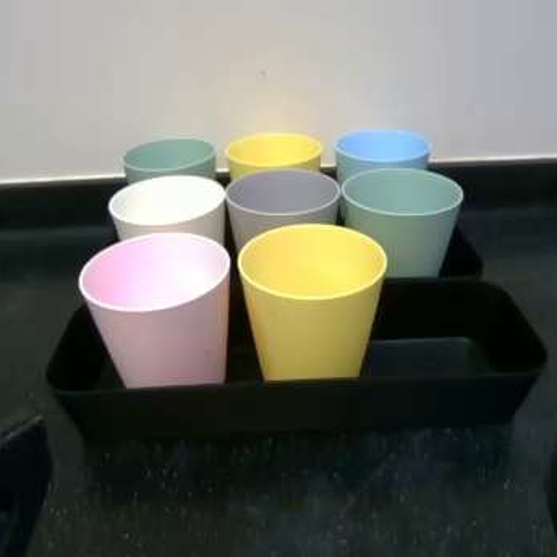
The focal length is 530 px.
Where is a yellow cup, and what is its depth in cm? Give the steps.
Location: (311, 266)
Edges: (310, 223), (317, 377)
Size in the image = √((317 − 310)² + (377 − 223)²) = 154 px
Actual size ≈ 8.6 cm
Distance = focal length × actual size ÷ size in the image = 530 × 8.6 ÷ 154 = 29.6 cm
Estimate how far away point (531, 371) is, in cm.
25.2
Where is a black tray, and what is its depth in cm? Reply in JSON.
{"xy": [455, 357], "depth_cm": 32.5}
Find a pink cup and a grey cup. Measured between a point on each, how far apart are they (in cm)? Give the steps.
Pink cup: pixel (154, 280), depth ≈ 30.6 cm
Grey cup: pixel (276, 196), depth ≈ 36.9 cm
Offset across the image ≈ 9.4 cm
Depth offset = 36.9 − 30.6 = 6.3 cm
Distance = √(offset across the image² + depth offset²) = √(9.4² + 6.3²) = 11.3 cm
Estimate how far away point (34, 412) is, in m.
0.311
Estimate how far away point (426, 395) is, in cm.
26.2
